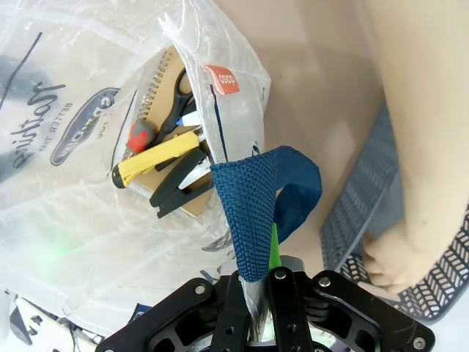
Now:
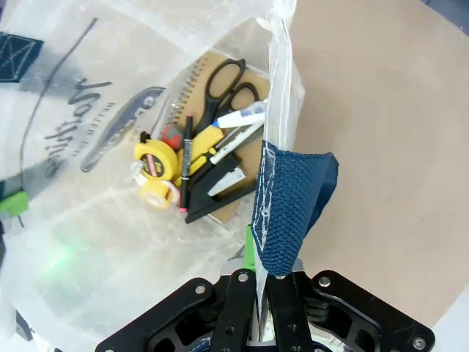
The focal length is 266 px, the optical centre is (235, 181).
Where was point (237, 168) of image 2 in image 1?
[205, 160]
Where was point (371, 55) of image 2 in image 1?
[338, 38]
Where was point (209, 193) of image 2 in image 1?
[180, 186]
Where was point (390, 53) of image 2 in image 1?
[359, 34]
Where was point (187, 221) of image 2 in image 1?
[159, 216]
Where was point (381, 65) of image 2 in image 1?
[349, 47]
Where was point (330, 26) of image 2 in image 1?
[294, 11]
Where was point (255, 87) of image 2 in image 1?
hidden
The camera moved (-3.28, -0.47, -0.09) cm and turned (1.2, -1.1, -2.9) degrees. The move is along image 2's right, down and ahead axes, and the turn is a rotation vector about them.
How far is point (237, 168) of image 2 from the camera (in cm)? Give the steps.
Same point in image 1: (205, 160)
Lens distortion: small
With the camera's turn undone = (205, 160) rotated by (-1.2, 1.1, 2.9) degrees = (211, 164)
Parallax in x = 211 - 237 = -26 px
Pixels from centre = 211 - 235 = -24 px
Depth = (focal length * move right - pixels from centre * move ahead) / parallax = (266 * (-3.28) - (-24) * (-0.09)) / (-26) = (-872.48 - 2.16) / (-26) = -874.64 / (-26) = 33.6 cm
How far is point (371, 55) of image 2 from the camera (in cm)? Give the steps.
Same point in image 1: (338, 38)
Lens distortion: too large to triangulate
Depth: about 29.7 cm
